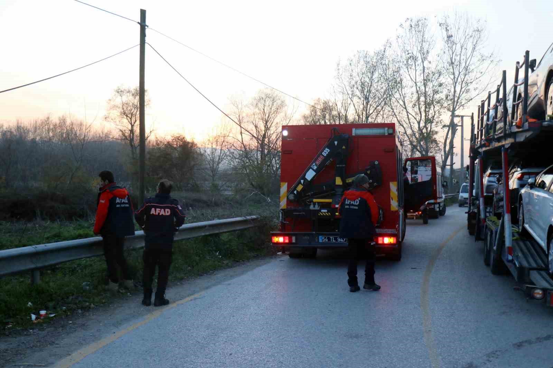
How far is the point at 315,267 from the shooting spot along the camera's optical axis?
34.4ft

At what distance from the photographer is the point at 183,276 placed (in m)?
9.18

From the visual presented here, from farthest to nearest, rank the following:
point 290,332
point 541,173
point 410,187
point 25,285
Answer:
point 410,187, point 541,173, point 25,285, point 290,332

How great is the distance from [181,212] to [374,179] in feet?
15.3

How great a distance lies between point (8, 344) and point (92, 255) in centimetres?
239

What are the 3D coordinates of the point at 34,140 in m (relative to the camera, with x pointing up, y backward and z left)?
(3.92, -45.97, 21.93)

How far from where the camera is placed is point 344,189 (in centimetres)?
1059

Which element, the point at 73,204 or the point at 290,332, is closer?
the point at 290,332

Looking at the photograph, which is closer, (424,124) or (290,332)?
(290,332)

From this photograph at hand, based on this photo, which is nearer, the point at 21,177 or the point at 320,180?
the point at 320,180

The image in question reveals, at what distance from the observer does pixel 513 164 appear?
1156cm

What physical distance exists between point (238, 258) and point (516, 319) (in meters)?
6.61

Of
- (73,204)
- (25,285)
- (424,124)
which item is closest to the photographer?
(25,285)

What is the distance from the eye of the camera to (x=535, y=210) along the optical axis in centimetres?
779

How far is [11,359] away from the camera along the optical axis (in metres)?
4.83

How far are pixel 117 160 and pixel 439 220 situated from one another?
42.9 meters

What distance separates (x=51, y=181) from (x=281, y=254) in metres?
27.4

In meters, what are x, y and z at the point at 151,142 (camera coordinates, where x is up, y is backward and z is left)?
(4.43, -53.56, 13.17)

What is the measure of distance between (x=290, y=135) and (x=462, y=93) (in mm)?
37172

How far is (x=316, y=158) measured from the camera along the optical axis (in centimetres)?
1067

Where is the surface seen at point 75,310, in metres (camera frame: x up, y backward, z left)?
(-1.68, -6.75, 2.68)

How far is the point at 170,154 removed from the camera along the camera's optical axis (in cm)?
5016

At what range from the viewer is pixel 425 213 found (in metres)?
22.3
